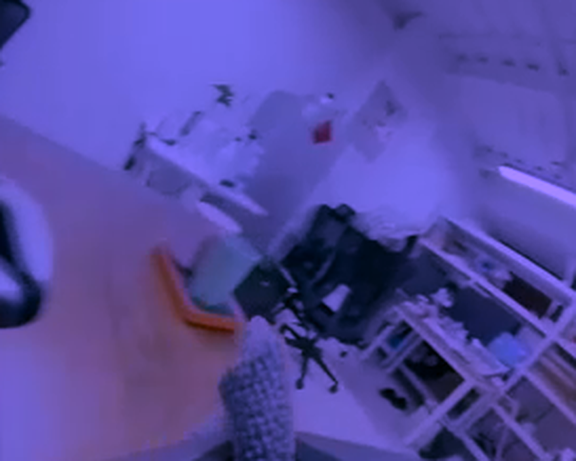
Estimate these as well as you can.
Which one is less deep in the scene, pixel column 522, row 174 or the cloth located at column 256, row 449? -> the cloth located at column 256, row 449
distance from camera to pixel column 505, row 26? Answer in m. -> roughly 1.91 meters
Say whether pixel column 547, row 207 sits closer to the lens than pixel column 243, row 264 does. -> no
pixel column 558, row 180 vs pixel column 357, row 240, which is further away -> pixel column 558, row 180
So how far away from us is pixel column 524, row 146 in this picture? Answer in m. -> roughly 2.92 meters
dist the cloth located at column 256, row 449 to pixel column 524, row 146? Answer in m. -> roughly 3.89 meters
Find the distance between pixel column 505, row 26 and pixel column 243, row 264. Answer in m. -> roughly 2.71 meters
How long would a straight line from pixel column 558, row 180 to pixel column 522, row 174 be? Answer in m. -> roughly 0.64 meters
